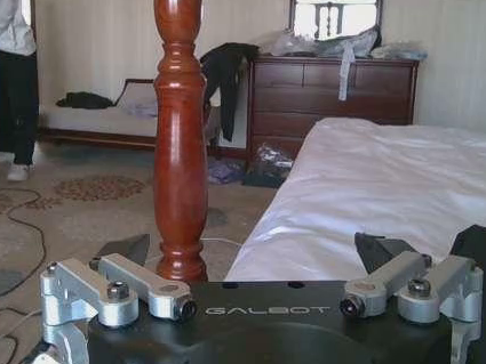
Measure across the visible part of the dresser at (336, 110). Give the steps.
Physical span ≈ 114.5 cm
Edge pixels: (248, 108), (412, 112)
Span in pixels = √((412 − 248)² + (112 − 108)²) = 164 px
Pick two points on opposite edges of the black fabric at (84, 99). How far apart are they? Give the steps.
Physical span ≈ 42.7 cm
Edge pixels: (63, 98), (112, 102)
Span in pixels = √((112 − 63)² + (102 − 98)²) = 49 px
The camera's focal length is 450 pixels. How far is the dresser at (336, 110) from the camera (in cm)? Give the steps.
Distance from the camera = focal length × physical span / span in pixels = 450 × 114.5 / 164 = 314.2 cm
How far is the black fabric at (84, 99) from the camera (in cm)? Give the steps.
Distance from the camera = focal length × physical span / span in pixels = 450 × 42.7 / 49 = 392.1 cm
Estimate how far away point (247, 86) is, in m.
3.426
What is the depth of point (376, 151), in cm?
125.3
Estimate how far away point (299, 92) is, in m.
3.226
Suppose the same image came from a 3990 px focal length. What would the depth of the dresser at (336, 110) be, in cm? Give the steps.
Distance from the camera = focal length × physical span / span in pixels = 3990 × 114.5 / 164 = 2785.7 cm
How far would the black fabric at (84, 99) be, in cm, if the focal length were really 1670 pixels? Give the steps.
Distance from the camera = focal length × physical span / span in pixels = 1670 × 42.7 / 49 = 1455.3 cm
